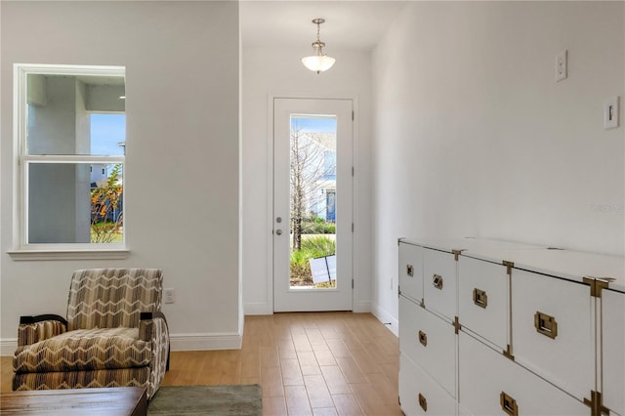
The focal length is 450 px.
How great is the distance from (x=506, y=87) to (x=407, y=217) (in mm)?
1656

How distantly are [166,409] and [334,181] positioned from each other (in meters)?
3.08

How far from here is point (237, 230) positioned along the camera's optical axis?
3777 millimetres

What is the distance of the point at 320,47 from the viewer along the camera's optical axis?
434cm

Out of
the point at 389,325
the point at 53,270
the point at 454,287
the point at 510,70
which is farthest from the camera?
the point at 389,325

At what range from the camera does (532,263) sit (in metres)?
1.45

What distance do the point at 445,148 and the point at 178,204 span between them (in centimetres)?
213

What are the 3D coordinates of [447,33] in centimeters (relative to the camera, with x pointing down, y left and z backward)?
(-118, -92, -309)

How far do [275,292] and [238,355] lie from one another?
1.47 meters

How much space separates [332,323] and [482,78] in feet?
9.28

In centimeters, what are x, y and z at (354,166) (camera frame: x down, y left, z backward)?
(-46, -48, -509)

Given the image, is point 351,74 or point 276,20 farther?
point 351,74

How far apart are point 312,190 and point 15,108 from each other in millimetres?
2842

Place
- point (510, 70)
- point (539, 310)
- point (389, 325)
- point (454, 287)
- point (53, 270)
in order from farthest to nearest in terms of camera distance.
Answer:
point (389, 325) > point (53, 270) > point (510, 70) > point (454, 287) > point (539, 310)

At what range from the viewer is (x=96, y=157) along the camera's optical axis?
373 cm

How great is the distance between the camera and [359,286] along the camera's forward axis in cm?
508

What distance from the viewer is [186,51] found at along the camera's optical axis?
373cm

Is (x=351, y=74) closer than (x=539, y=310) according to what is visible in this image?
No

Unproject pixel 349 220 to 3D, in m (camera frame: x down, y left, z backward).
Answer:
(0.14, -0.41, -5.09)

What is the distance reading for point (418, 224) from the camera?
11.8 feet

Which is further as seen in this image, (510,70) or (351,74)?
(351,74)

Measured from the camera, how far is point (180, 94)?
372 centimetres

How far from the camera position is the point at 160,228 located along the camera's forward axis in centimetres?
370
